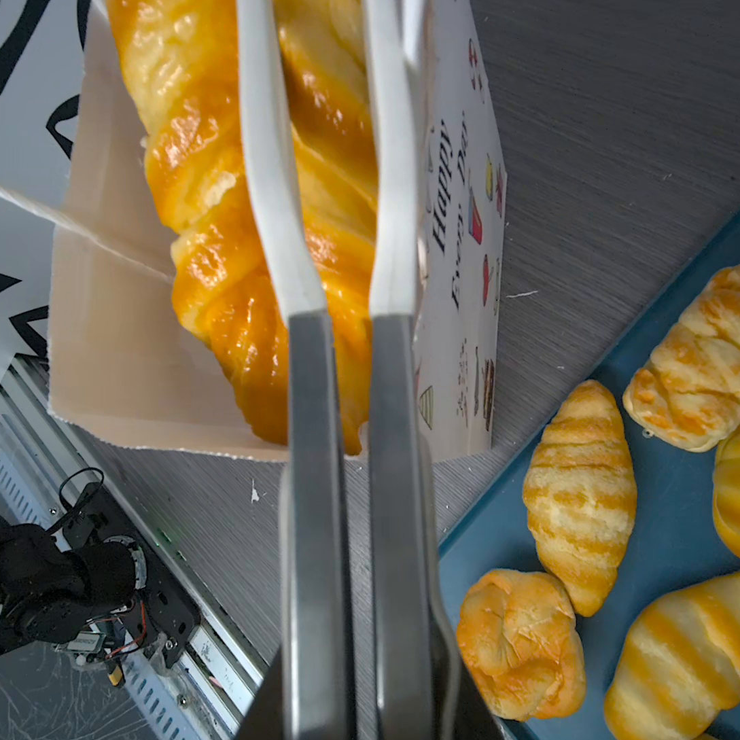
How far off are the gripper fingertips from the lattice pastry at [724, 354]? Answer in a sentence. Measured at the fingertips, my distance to the lattice pastry at [724, 354] is 27.8 cm.
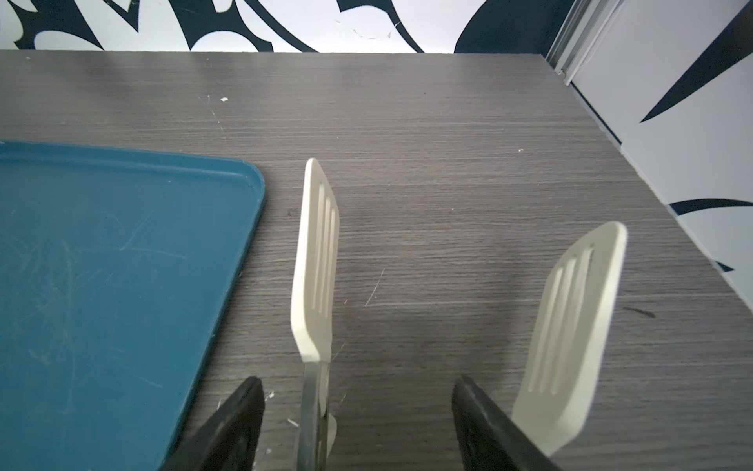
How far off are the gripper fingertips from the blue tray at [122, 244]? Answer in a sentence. Measured at the fingertips, my distance to the blue tray at [122, 244] is 18.8 cm.
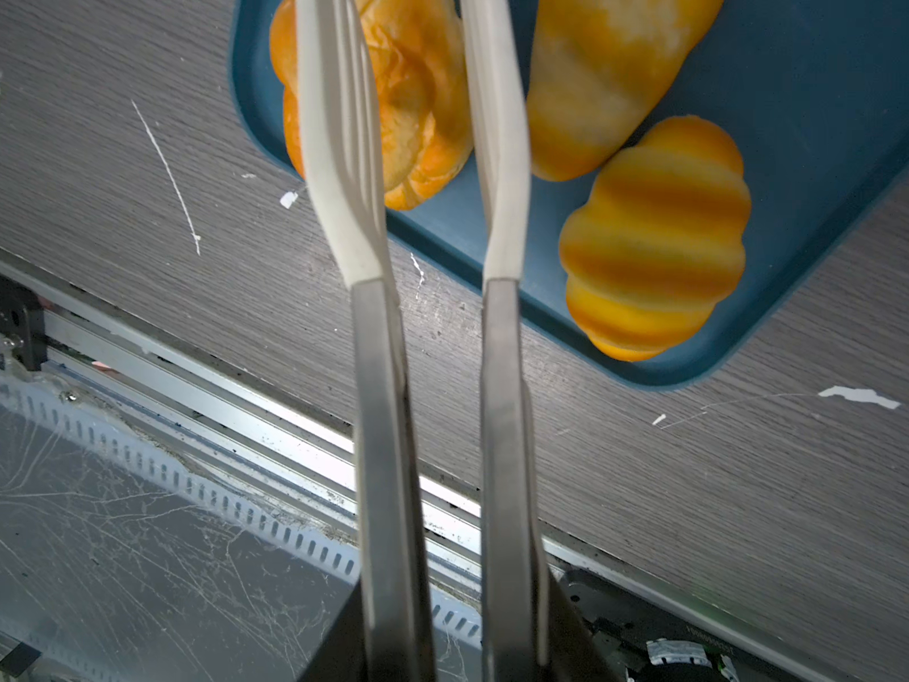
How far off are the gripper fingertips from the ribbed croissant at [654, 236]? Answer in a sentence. Measured at the fingertips, my distance to the ribbed croissant at [654, 236] is 11.8 cm.
